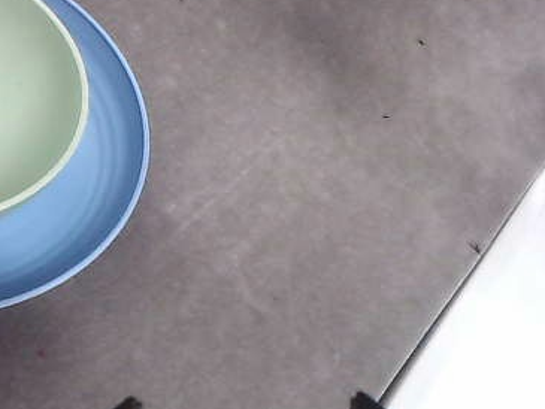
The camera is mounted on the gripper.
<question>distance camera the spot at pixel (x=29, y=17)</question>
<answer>That's 332 mm.</answer>
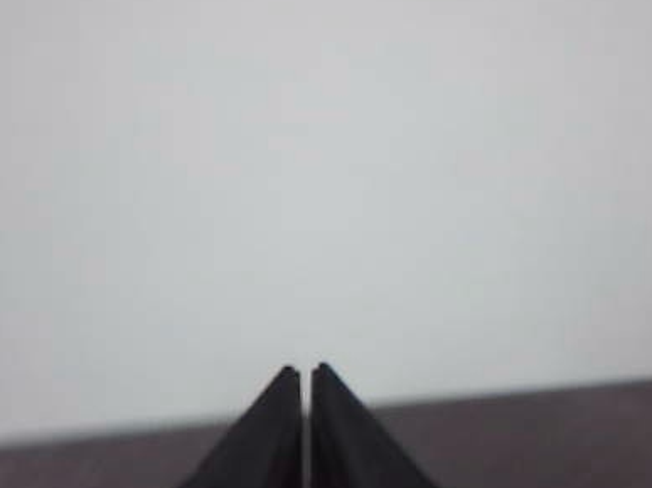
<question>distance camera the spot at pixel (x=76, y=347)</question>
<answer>That's 742 mm.</answer>
